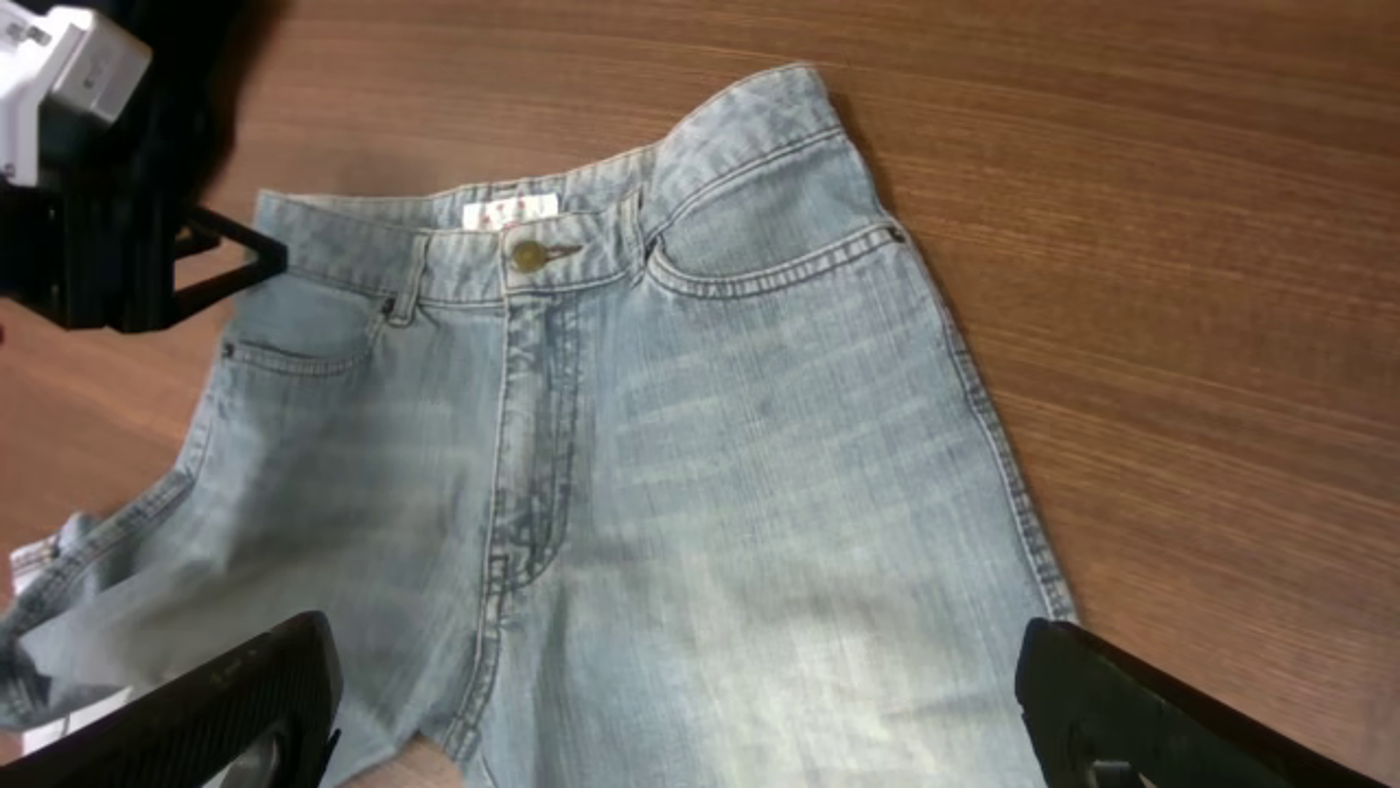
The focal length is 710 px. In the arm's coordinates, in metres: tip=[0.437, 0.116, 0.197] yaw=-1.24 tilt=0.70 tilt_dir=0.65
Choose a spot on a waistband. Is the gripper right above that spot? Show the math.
Waistband: at (377, 244)
Going straight down, the gripper lands at: (822, 588)
Error right in the picture ≈ -0.241 m
Error up in the picture ≈ 0.182 m
Picture right, in the arm's axes = (cos(yaw), sin(yaw)) = (cos(-1.24), sin(-1.24)) = (0.325, -0.946)
Picture up, in the arm's axes = (-sin(yaw), cos(yaw)) = (0.946, 0.325)
Move = error right × picture right + error up × picture up = -0.241 × (0.325, -0.946) + 0.182 × (0.946, 0.325) = (0.094, 0.287) m
New position = tip + move = (0.437, 0.116) + (0.094, 0.287) = (0.531, 0.403) m
Distance to move = √(0.094² + 0.287²) = 0.302 m
Lined up (within 0.02 m)? 0.302 ≥ 0.02, so no
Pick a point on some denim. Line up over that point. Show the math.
Denim: at (620, 478)
Going straight down, the gripper lands at: (822, 588)
Error right in the picture ≈ -0.090 m
Error up in the picture ≈ 0.048 m
Picture right, in the arm's axes = (cos(yaw), sin(yaw)) = (cos(-1.24), sin(-1.24)) = (0.325, -0.946)
Picture up, in the arm's axes = (-sin(yaw), cos(yaw)) = (0.946, 0.325)
Move = error right × picture right + error up × picture up = -0.090 × (0.325, -0.946) + 0.048 × (0.946, 0.325) = (0.016, 0.101) m
New position = tip + move = (0.437, 0.116) + (0.016, 0.101) = (0.453, 0.217) m
Distance to move = √(0.016² + 0.101²) = 0.102 m
Lined up before the move (within 0.02 m)? 0.102 ≥ 0.02, so no
